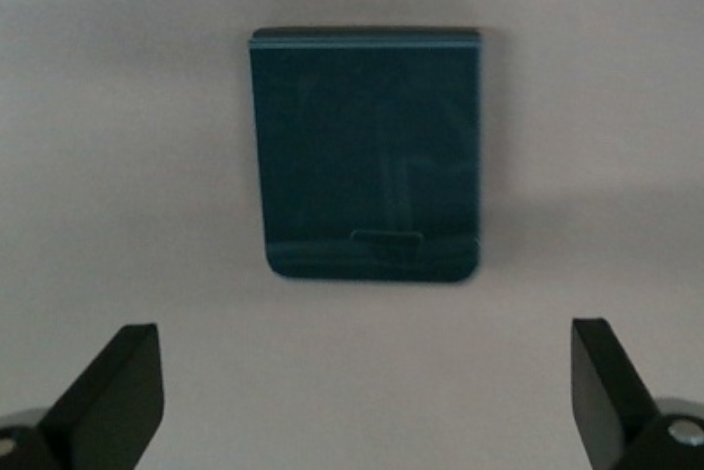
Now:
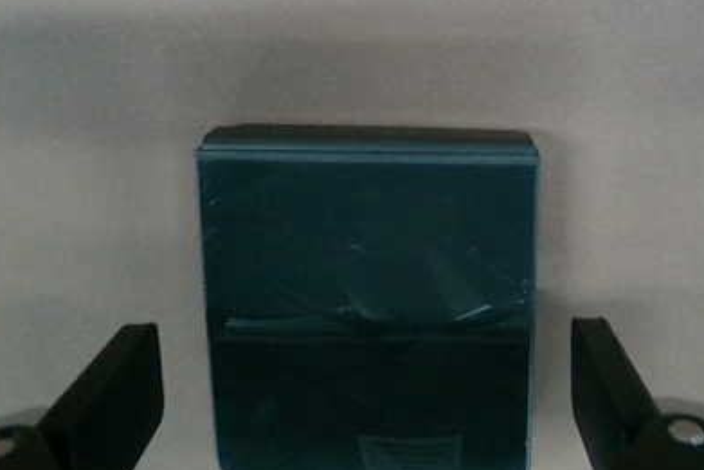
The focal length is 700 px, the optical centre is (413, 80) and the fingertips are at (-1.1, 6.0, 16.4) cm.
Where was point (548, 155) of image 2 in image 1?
[492, 46]
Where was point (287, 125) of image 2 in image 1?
[309, 26]
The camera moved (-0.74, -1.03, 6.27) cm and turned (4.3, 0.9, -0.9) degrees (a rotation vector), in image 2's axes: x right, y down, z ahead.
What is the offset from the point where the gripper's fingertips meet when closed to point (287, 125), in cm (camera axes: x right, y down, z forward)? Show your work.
Match in image 1: (309, 26)
Lens distortion: small
Corrected for the turn = (309, 26) rotated by (-4.3, -0.9, 0.9) degrees = (299, 77)
Parallax in y = 77 - 125 = -48 px
Pixels from centre = 77 - 80 = -3 px
Depth = (focal length × move down - pixels from centre × move ahead) / parallax = (700 × (-1.03) - (-3) × 6.27) / (-48) = (-721 - (-18.81)) / (-48) = -702.19 / (-48) = 14.6 cm
Right of the camera = (x - centre x) × depth / focal length = (287 - 413) × 14.6 / 700 = -2.6 cm
Down from the camera = (y - centre y) × depth / focal length = (125 - 80) × 14.6 / 700 = 0.9 cm
Offset = (right, down, depth) - fingertips = (-2.6, 0.9, 14.6) - (-1.1, 6.0, 16.4) = (-1.5, -5.1, -1.8) cm
Between the fingers? no
